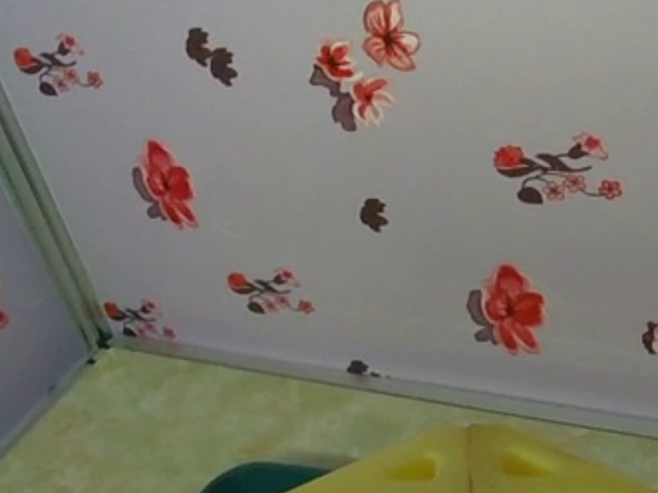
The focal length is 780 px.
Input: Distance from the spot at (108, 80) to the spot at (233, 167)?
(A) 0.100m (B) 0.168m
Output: (B) 0.168m
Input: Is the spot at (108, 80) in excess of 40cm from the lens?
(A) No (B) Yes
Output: (B) Yes
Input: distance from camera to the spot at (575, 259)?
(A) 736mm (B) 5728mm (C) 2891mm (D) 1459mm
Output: (A) 736mm
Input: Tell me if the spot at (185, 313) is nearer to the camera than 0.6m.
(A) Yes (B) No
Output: (B) No
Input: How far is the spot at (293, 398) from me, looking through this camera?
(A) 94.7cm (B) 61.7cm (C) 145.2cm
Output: (A) 94.7cm
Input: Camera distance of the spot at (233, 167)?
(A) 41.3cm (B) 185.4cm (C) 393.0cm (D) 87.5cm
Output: (D) 87.5cm
